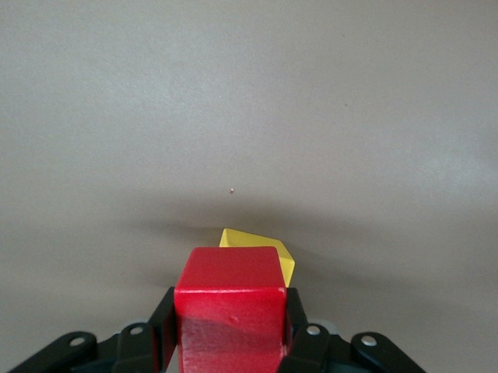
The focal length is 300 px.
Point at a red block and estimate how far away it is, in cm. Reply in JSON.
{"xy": [229, 311], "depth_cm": 13.2}
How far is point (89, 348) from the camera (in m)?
0.104
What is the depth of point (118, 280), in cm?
24.0
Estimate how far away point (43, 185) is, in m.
0.225
